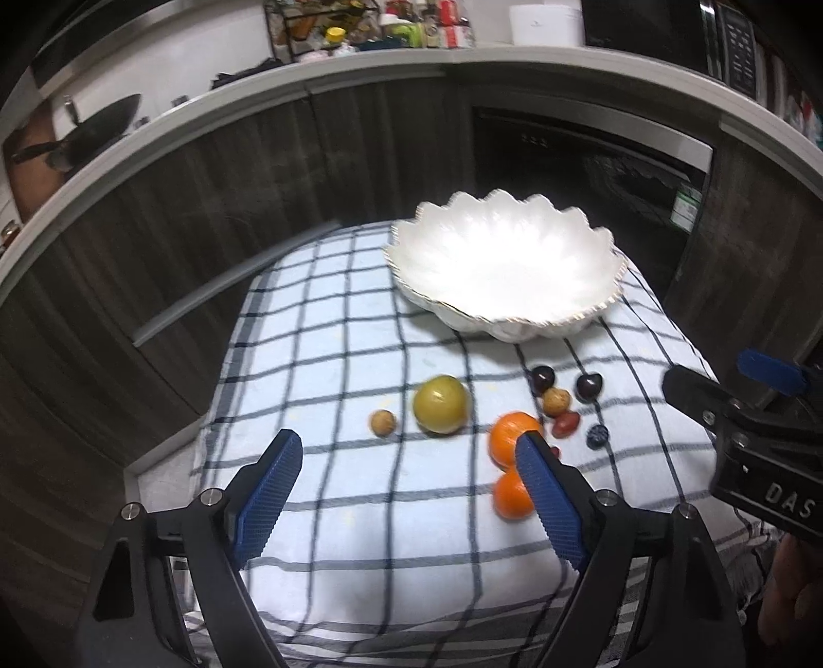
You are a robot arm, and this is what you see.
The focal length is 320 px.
1. quick check: the small brown longan at pixel <384, 423> or the white scalloped bowl at pixel <513, 270> closer to cam?
The small brown longan is closer.
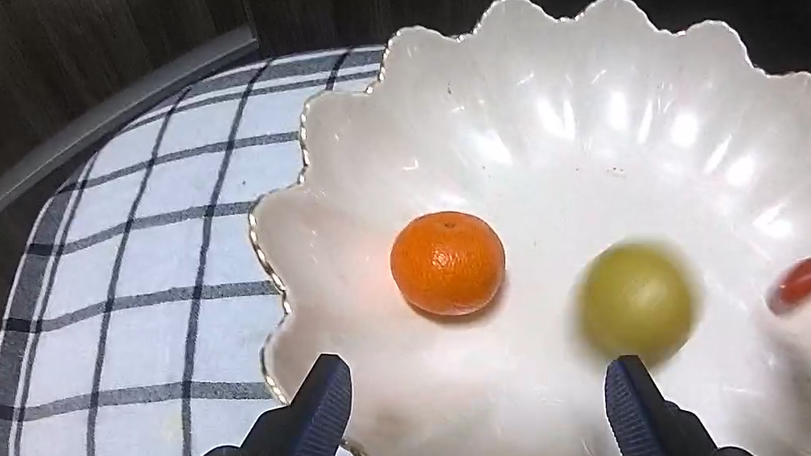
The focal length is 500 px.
2. quick check: the scalloped white bowl at pixel <593, 131> or the mandarin at pixel <445, 261> closer to cam?
The mandarin is closer.
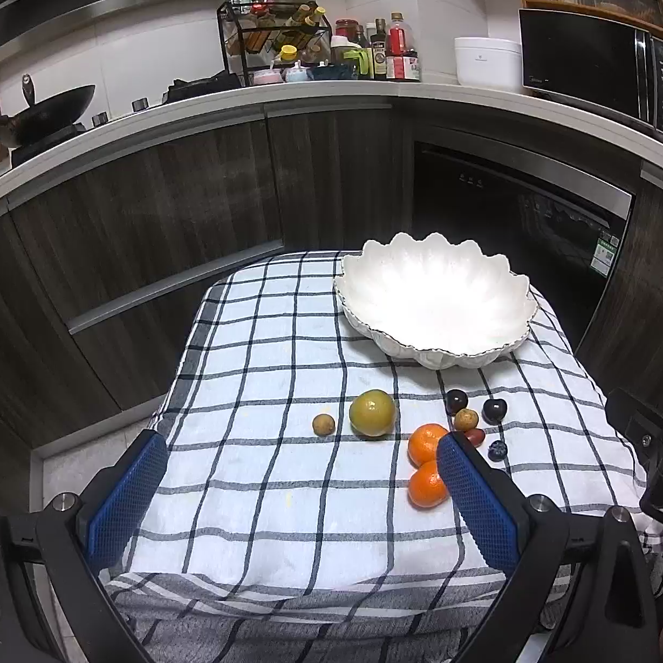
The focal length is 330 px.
3. quick check: the checked cloth at pixel <282, 548> or the yellow-green round fruit at pixel <372, 409> closer to cam?
The checked cloth is closer.
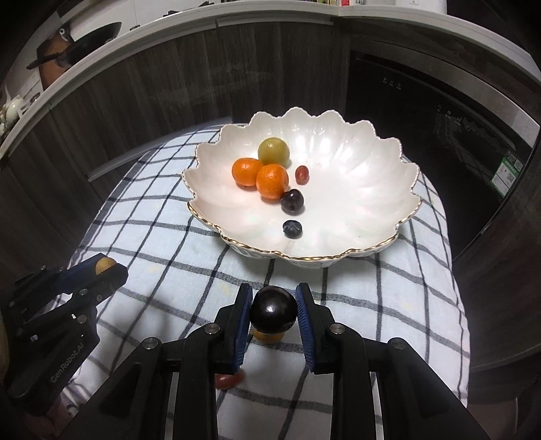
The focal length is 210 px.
4. quick check: the scalloped white gold-rimmed bowl at pixel <357, 193> or the glossy dark round plum at pixel <273, 310> closer to cam?
The glossy dark round plum is closer.
